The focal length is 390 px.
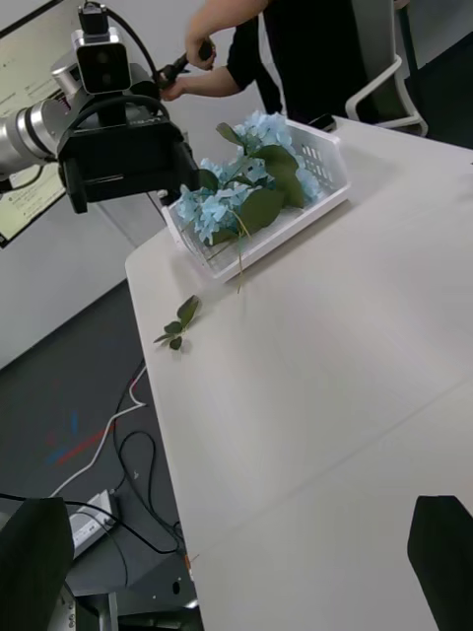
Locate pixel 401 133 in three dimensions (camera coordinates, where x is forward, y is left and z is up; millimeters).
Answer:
(839, -372, 401)

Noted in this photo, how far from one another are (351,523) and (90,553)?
1.40 meters

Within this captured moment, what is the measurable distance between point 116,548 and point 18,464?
92.8 centimetres

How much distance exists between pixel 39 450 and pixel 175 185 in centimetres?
202.5

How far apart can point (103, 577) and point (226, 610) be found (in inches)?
47.37

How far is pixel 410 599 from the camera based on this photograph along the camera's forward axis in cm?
34.6

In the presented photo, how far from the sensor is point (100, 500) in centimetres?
150.3

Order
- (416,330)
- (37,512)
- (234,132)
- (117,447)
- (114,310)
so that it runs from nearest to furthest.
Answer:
(37,512)
(416,330)
(234,132)
(117,447)
(114,310)

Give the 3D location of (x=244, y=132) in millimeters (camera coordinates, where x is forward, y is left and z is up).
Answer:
(820, -29, 392)

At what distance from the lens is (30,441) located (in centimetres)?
209.3

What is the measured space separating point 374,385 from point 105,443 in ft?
5.18

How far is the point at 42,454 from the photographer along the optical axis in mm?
1962

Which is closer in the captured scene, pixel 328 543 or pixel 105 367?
pixel 328 543

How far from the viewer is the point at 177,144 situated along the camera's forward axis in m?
0.38

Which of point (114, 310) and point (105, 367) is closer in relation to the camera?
point (105, 367)

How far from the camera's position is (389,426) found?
45.4 cm

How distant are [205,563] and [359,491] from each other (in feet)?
0.67

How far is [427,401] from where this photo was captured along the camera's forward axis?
451mm

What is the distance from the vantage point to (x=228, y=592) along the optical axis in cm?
42.6

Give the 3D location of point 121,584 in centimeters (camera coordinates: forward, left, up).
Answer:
(130.5, 37.4, -91.1)

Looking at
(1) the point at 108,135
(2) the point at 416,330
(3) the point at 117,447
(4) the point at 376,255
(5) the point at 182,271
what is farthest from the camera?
(3) the point at 117,447

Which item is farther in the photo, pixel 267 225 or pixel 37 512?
pixel 267 225

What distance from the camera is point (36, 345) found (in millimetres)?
2801
